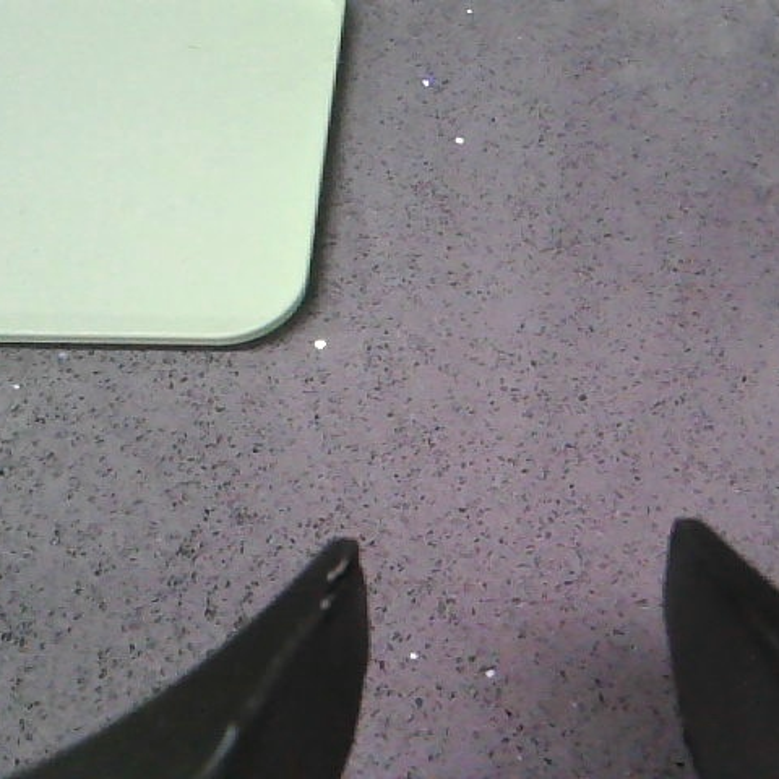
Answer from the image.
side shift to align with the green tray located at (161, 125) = 18.4 centimetres left.
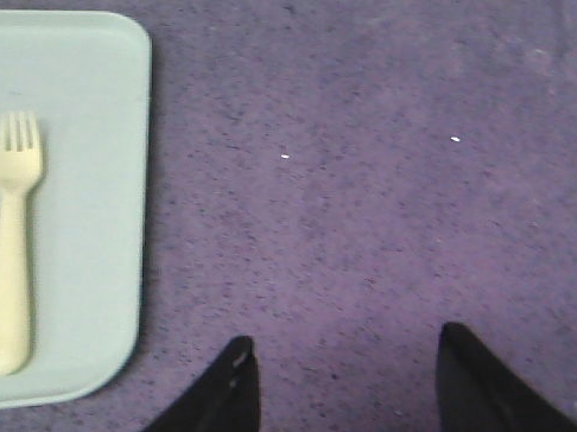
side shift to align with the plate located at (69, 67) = 18.6 centimetres left.
